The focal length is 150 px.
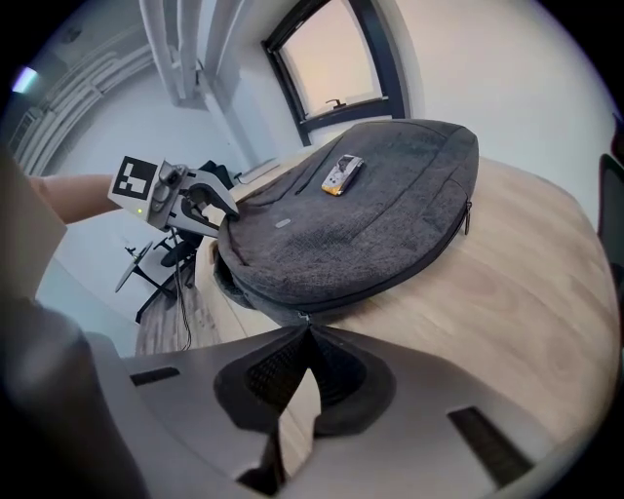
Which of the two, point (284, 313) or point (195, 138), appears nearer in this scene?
point (284, 313)

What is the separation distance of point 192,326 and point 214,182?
1609 millimetres

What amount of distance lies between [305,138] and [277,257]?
1.436 meters

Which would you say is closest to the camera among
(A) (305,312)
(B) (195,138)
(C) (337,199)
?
(A) (305,312)

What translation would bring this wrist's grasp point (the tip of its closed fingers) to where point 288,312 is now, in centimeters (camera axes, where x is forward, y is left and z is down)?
(1.8, 1.4, -0.1)

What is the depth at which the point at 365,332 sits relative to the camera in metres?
0.106

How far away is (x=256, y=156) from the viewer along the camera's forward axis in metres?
1.579

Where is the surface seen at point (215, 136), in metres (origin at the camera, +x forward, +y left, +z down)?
(1.369, 1.197, -1.469)

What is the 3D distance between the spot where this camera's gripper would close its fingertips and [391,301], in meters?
0.077

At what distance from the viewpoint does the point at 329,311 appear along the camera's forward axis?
0.119 metres

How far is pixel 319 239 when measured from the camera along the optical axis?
14.7 centimetres

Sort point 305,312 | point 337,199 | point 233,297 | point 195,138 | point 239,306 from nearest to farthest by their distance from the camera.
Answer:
1. point 305,312
2. point 233,297
3. point 239,306
4. point 337,199
5. point 195,138

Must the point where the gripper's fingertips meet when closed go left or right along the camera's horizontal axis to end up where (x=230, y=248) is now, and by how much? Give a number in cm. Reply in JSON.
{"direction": "left", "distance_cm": 8.8}

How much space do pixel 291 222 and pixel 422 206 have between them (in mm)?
154

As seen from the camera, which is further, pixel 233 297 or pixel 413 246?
pixel 233 297

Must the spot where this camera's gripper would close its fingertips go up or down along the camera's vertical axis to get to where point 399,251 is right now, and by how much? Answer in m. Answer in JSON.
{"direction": "up", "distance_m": 0.054}

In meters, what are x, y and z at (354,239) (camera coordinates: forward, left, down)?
(0.132, -0.040, -0.013)

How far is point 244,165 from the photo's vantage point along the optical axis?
160.5cm

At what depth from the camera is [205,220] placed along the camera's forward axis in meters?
0.196

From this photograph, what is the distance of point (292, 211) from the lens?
8.71 inches

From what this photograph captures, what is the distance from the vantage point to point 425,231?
10.3 cm

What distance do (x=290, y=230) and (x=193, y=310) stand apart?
1765 mm

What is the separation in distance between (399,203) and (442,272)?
8.1 cm

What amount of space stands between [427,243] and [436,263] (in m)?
0.040

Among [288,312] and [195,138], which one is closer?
[288,312]

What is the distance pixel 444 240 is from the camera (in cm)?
9.5

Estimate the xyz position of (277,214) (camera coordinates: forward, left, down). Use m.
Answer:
(0.230, 0.055, -0.063)
